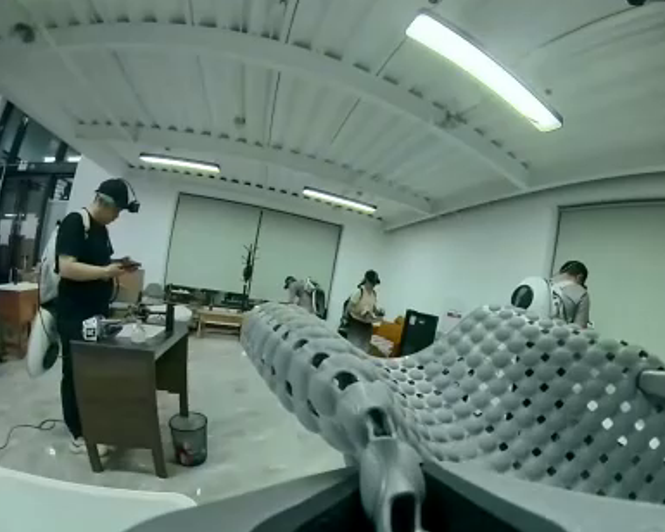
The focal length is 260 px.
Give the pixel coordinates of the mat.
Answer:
[543,392]

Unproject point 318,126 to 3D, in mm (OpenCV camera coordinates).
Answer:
(-181, -1471, 2761)

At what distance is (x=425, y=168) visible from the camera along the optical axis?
3.029 meters

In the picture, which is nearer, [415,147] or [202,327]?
[415,147]

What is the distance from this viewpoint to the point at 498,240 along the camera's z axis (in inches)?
105.52

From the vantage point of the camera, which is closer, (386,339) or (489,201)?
(489,201)

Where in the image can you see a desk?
(130, 384)

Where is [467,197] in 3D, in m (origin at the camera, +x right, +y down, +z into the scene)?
(1.696, -0.958, 3.149)

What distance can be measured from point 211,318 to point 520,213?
4.663 meters

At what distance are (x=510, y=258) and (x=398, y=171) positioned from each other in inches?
69.89

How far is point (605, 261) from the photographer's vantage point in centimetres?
156.1

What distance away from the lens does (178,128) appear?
124.61 inches

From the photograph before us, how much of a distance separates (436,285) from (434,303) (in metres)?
0.254

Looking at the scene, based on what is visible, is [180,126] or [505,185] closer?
[505,185]

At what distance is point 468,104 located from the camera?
1.782 metres

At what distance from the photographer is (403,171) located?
3.276 m

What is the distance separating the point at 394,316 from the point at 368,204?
6.344ft

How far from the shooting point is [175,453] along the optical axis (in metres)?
1.197

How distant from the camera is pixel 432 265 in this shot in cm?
371.6
